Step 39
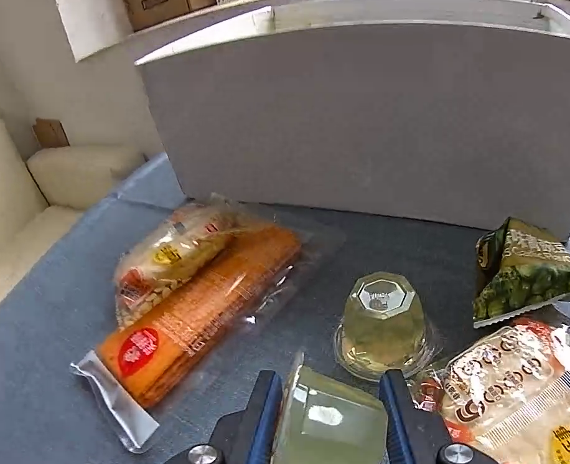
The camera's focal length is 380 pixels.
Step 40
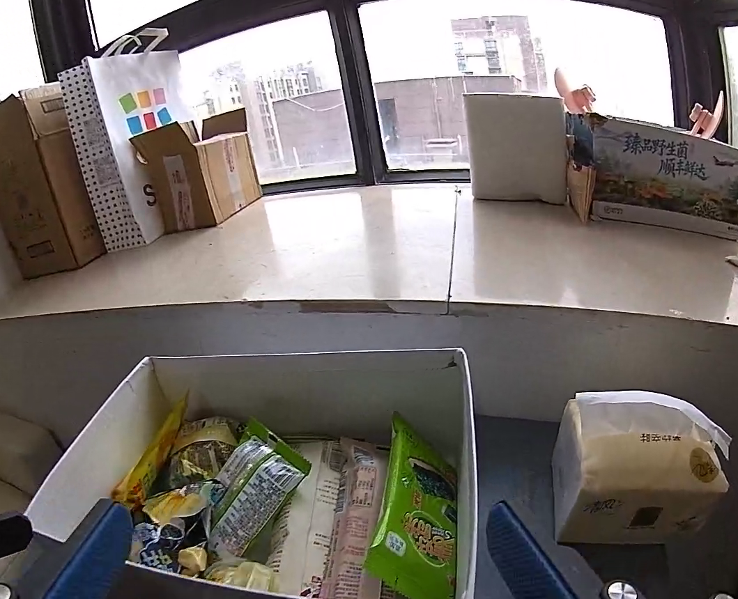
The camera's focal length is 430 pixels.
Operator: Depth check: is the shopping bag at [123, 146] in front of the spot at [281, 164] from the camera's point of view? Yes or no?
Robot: yes
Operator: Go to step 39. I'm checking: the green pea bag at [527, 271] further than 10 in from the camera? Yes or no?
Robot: no
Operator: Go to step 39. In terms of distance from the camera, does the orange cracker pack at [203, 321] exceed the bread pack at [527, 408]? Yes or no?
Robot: yes
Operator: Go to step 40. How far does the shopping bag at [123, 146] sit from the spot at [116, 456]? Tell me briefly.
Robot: My estimate is 24.0 in.
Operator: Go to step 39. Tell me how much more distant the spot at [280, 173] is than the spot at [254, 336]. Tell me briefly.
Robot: Approximately 2.6 in.
